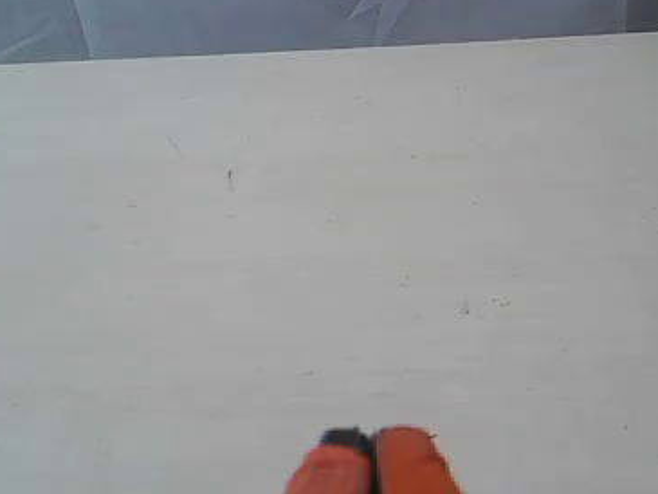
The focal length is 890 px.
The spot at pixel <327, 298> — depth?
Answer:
about 16.8 in
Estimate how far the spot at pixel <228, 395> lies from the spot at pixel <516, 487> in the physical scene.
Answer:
about 5.0 in
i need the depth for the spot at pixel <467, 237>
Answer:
about 18.0 in
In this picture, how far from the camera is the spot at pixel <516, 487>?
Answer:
about 12.9 in
